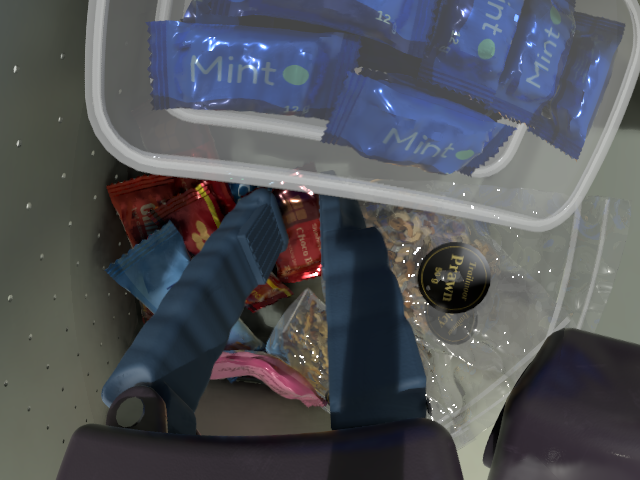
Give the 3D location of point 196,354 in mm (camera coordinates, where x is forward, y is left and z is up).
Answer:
(109, 47, -43)

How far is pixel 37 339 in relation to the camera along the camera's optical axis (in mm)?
105

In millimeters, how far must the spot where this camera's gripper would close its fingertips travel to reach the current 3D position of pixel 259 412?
211

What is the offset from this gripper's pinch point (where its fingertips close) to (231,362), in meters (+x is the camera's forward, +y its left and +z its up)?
(0.037, 0.071, -0.120)

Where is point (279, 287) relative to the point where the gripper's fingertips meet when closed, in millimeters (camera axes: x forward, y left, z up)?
(52, 34, -61)

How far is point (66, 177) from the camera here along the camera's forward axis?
0.113m

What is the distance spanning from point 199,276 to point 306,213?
0.098 meters

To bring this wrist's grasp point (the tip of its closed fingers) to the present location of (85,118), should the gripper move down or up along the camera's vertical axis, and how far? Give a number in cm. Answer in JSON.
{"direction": "up", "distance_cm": 3.3}

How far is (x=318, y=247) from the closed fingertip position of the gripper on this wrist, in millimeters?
43

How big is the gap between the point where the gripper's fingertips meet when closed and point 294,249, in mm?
46

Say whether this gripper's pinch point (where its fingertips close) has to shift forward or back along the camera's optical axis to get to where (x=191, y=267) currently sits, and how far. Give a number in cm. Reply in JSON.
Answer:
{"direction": "back", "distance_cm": 6.4}

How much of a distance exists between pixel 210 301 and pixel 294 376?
145 millimetres

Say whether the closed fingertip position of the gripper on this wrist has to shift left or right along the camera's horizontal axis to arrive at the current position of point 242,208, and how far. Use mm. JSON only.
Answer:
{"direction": "left", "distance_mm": 44}

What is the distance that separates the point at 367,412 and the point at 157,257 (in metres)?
0.158

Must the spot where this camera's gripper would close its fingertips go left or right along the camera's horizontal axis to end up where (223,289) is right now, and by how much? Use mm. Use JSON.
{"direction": "left", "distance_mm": 44}

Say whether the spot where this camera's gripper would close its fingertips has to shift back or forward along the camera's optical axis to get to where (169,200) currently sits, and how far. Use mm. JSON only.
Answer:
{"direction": "back", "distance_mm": 28}

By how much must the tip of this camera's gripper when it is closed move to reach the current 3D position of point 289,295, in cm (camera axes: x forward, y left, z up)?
(7.1, 2.8, -7.1)

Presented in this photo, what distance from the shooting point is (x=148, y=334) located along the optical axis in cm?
9.7

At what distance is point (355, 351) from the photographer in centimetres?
7.3

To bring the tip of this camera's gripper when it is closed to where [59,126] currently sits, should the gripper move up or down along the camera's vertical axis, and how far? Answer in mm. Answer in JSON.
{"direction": "up", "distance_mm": 23}
